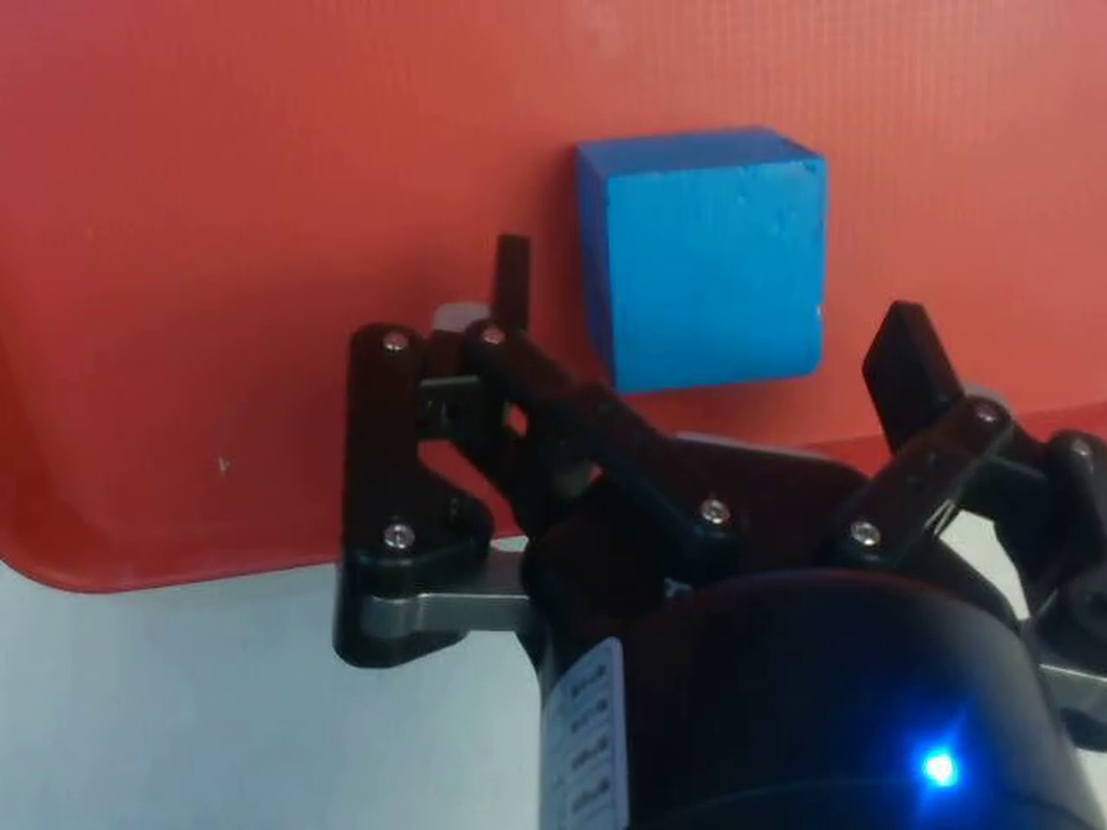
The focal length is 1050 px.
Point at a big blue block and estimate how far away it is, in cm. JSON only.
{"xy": [701, 223], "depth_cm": 23.3}
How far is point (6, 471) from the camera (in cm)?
28.2
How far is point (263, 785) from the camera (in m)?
0.347
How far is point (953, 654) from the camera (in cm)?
11.7
